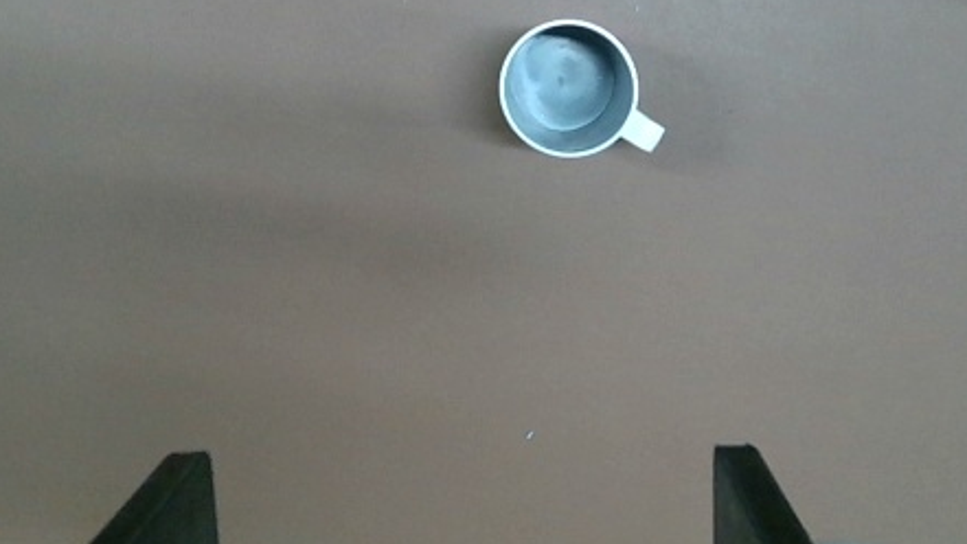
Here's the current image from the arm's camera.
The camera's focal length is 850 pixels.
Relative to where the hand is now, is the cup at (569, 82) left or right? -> right
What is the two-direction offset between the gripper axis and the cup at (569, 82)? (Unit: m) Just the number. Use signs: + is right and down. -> (0.047, -0.059)
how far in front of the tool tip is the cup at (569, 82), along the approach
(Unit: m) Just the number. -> 0.434
